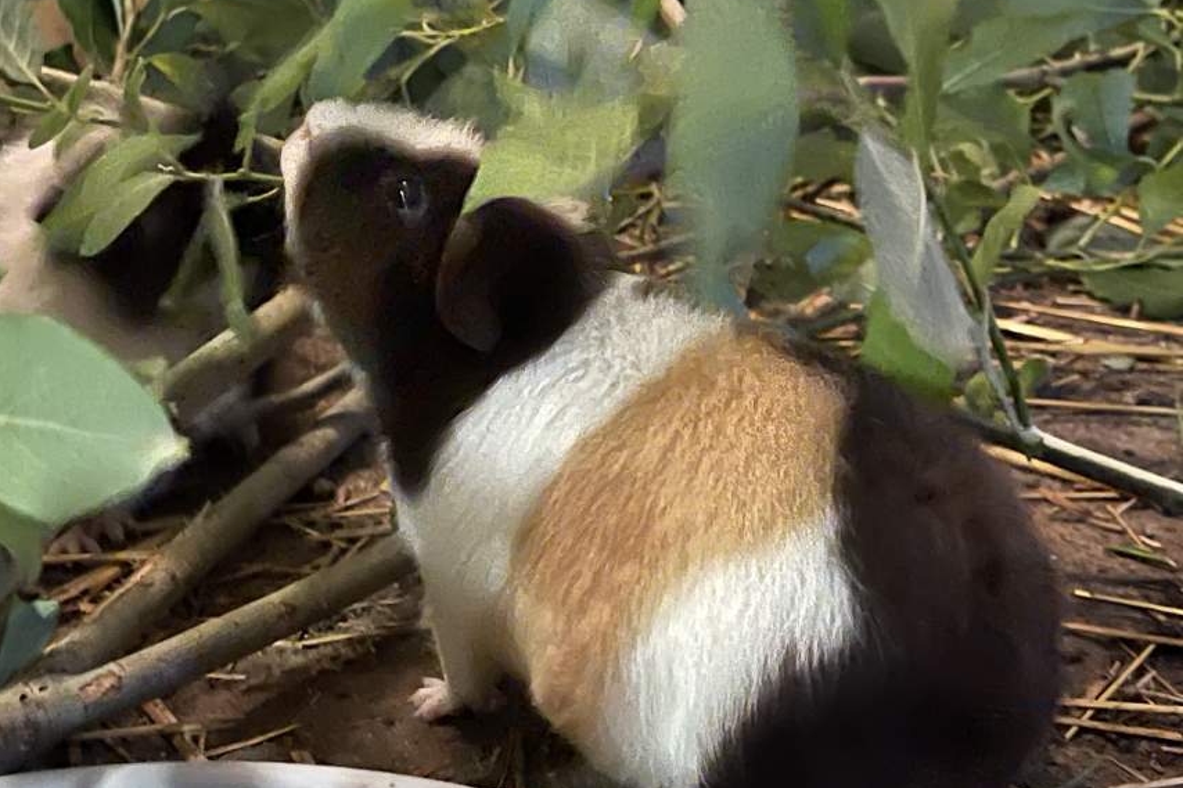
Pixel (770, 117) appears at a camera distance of 361 mm.
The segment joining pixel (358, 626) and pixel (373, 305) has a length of 123 mm.
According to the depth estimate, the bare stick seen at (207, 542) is 573 mm from the camera.
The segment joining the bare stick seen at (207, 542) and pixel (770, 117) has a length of 269 mm.
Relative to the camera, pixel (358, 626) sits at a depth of 573 mm.
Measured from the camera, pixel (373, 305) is 491 mm away.
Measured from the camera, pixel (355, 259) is 492 mm away.
